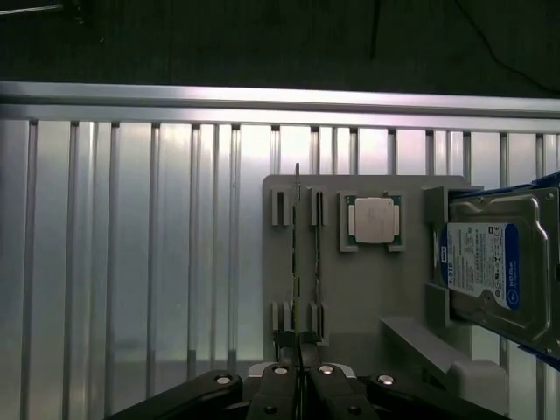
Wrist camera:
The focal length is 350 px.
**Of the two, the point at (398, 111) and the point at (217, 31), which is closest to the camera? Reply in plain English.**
That would be the point at (398, 111).

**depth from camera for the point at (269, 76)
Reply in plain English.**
Approximately 120.3 centimetres.

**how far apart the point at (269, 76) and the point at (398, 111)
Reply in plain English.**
About 93.6 centimetres.

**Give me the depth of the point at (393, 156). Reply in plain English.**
Maybe 35.5 centimetres.

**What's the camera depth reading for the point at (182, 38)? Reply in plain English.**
About 119.3 centimetres.

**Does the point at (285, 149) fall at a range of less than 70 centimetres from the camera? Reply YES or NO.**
YES

